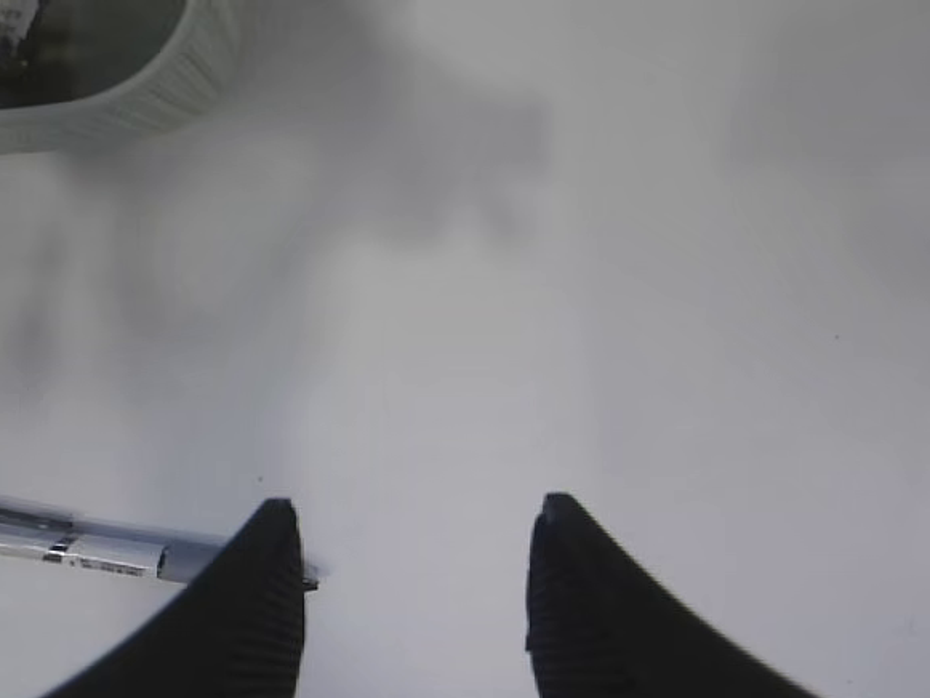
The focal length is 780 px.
Along the line the hand is pointing, how far ahead of the fingertips does the grey pen lie, in centimetres?
=> Roughly 12.9cm ahead of the tips.
Up or down, and how much, to bring the fingers in line with the grey pen in the wrist camera picture, in centimetres?
=> 10.3cm down in the wrist view.
What's the horizontal offset of the grey pen from the tool tip in this view, in centimetres?
=> Roughly 11.9cm left.
